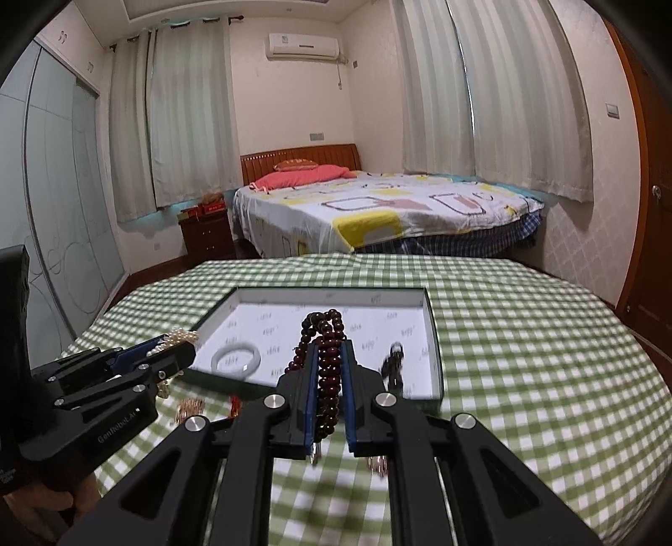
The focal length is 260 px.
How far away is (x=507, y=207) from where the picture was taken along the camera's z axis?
1.02 metres

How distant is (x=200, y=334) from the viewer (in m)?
0.35

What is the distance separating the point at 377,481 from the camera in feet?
0.54

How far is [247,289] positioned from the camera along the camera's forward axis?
447 millimetres

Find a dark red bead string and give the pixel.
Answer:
(324,332)

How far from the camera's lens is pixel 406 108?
68.36 inches

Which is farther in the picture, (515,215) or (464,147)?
(464,147)

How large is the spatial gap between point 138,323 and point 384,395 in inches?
21.60

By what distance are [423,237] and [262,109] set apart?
7.869 ft

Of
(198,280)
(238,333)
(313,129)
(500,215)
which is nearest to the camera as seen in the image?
(238,333)

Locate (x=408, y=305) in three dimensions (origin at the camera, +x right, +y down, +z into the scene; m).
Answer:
(0.125, 0.027, 0.386)

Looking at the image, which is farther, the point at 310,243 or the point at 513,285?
the point at 310,243

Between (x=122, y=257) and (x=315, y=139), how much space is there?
7.998 feet

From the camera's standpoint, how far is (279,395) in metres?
0.08

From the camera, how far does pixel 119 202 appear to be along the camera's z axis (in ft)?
5.80

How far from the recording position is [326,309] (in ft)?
1.34

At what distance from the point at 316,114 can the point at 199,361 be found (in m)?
2.94

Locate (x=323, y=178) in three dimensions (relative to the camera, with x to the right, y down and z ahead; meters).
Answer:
(-0.035, -0.973, 2.145)
